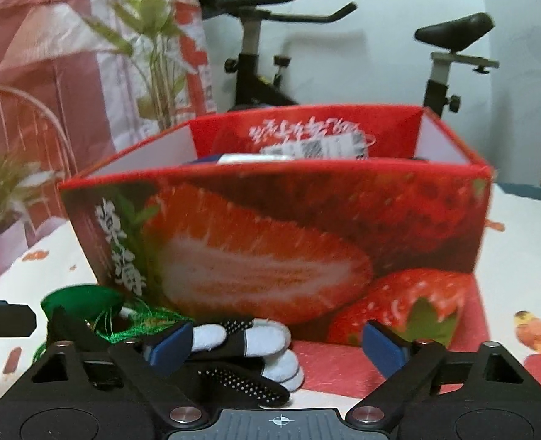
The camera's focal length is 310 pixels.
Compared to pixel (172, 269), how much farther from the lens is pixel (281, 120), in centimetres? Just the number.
15.1
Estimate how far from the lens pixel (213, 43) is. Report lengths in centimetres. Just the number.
115.1
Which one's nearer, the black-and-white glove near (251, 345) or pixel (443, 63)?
black-and-white glove near (251, 345)
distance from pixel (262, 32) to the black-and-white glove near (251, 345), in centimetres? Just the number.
125.8
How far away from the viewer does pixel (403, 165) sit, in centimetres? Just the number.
13.0
